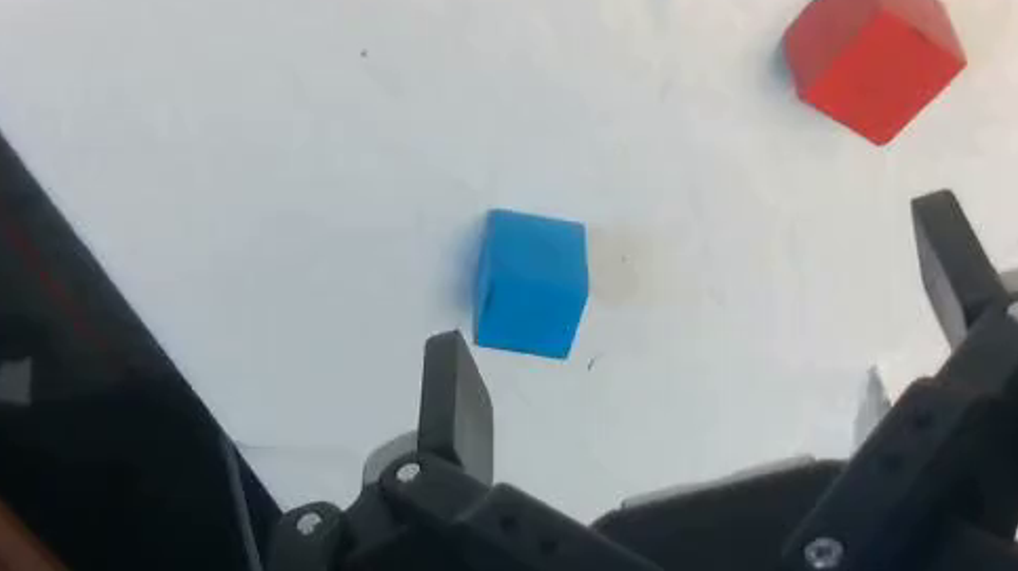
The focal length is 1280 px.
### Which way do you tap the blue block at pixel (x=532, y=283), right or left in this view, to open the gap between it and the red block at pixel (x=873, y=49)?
left

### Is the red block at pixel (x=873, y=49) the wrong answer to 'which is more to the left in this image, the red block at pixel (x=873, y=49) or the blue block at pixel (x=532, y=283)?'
yes

